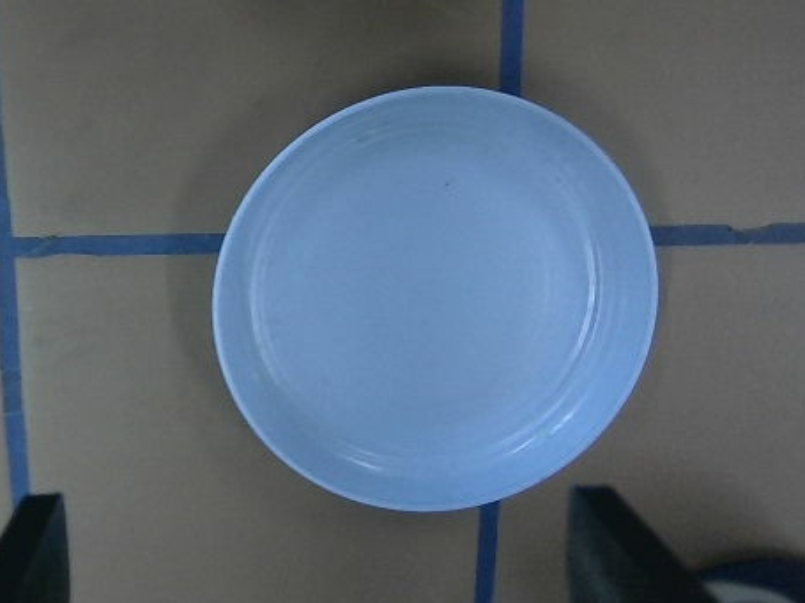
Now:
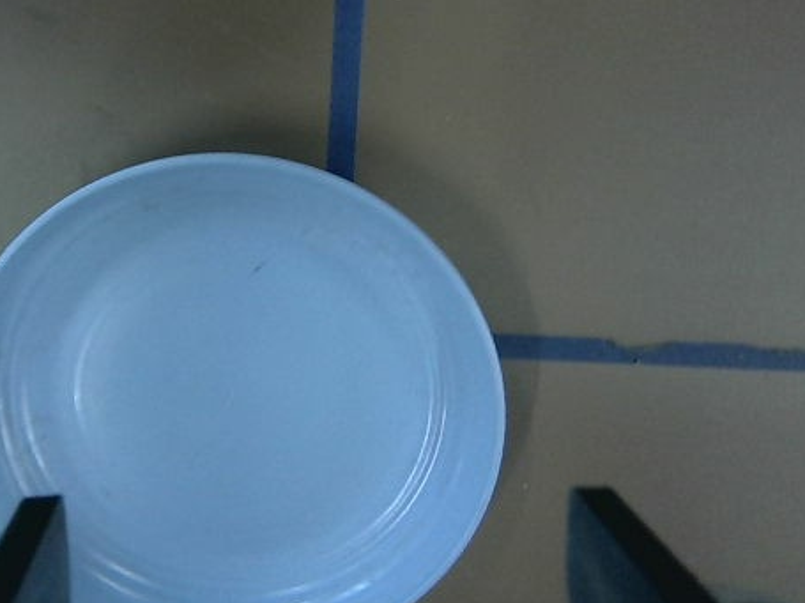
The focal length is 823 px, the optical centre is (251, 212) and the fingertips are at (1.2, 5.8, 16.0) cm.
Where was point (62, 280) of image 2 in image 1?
[293, 203]
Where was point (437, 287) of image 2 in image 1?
[600, 187]
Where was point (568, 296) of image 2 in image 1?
[693, 191]
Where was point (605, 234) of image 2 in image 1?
[721, 139]
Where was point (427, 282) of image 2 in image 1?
[589, 184]
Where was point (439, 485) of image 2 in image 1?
[599, 353]
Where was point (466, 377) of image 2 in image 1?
[623, 261]
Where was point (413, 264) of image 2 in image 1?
[575, 170]
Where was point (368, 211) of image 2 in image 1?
[544, 127]
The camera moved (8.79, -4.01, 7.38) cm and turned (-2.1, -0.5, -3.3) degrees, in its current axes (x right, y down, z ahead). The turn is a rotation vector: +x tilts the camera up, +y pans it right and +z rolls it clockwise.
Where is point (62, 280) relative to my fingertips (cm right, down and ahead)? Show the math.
Same point in image 1: (293, 203)
Lens distortion: small
With the camera's turn undone = (293, 203) rotated by (2.1, 0.5, 3.3) degrees = (302, 175)
Parallax in x = 302 - 62 = 240 px
Pixels from centre = 302 - 251 = 51 px
Depth = (focal length * move right - pixels from centre * move ahead) / parallax = (823 * 8.79 - 51 * 7.38) / 240 = (7234.17 - 376.38) / 240 = 6857.79 / 240 = 28.6 cm
Right of the camera = (x - centre x) * depth / focal length = (62 - 251) * 28.6 / 823 = -6.6 cm
Down from the camera = (y - centre y) * depth / focal length = (280 - 212) * 28.6 / 823 = 2.4 cm
Offset = (right, down, depth) - fingertips = (-6.6, 2.4, 28.6) - (1.2, 5.8, 16.0) = (-7.8, -3.4, 12.6) cm
Is that point where the fingertips would close? no
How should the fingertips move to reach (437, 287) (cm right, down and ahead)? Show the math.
Same point in image 1: (600, 187)
Lens distortion: small
With the camera's turn undone = (600, 187) rotated by (2.1, 0.5, 3.3) degrees = (611, 177)
Parallax in x = 611 - 437 = 174 px
Pixels from centre = 611 - 251 = 360 px
Depth = (focal length * move right - pixels from centre * move ahead) / parallax = (823 * 8.79 - 360 * 7.38) / 174 = (7234.17 - 2656.8) / 174 = 4577.37 / 174 = 26.3 cm
Right of the camera = (x - centre x) * depth / focal length = (437 - 251) * 26.3 / 823 = 5.9 cm
Down from the camera = (y - centre y) * depth / focal length = (287 - 212) * 26.3 / 823 = 2.4 cm
Offset = (right, down, depth) - fingertips = (5.9, 2.4, 26.3) - (1.2, 5.8, 16.0) = (4.7, -3.4, 10.3) cm
Is that point where the fingertips would close? no
